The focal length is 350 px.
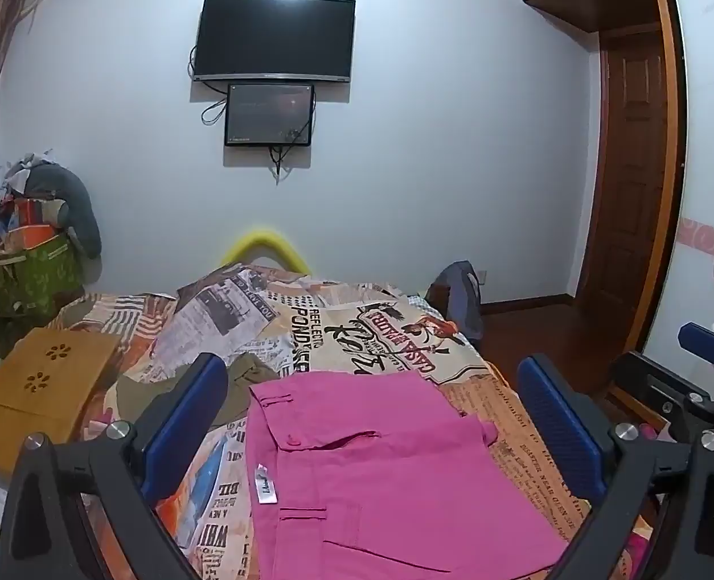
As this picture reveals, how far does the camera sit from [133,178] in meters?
1.36

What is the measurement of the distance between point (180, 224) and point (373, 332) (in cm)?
120.7

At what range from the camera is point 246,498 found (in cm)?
32.4

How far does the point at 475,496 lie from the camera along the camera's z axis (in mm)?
343

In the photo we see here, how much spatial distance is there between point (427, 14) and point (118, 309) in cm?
192.0

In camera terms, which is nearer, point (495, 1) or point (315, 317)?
point (315, 317)

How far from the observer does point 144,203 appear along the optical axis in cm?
142.4

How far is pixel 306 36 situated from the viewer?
1248 millimetres

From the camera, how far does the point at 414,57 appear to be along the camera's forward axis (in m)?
1.45

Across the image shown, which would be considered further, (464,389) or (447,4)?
(447,4)

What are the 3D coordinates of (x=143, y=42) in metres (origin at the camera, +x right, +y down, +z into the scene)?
(-1.051, -1.140, 1.119)

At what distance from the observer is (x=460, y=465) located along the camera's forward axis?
0.40 meters

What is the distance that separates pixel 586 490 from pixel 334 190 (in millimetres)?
1659

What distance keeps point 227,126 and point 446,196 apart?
3.802 feet

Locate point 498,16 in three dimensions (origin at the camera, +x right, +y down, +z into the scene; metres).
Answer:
(0.806, -1.553, 1.430)

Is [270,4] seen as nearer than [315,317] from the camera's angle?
No

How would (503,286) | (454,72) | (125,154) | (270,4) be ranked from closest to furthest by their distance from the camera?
(270,4)
(125,154)
(454,72)
(503,286)

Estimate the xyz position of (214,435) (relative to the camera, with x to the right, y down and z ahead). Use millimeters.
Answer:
(-218, 226, 472)

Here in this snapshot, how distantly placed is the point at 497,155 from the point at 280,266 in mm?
1329

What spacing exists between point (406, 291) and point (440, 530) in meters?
1.67

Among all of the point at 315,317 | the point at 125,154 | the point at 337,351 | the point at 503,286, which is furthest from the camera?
the point at 503,286

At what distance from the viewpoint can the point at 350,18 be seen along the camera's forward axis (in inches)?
49.32

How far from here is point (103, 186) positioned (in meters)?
1.33
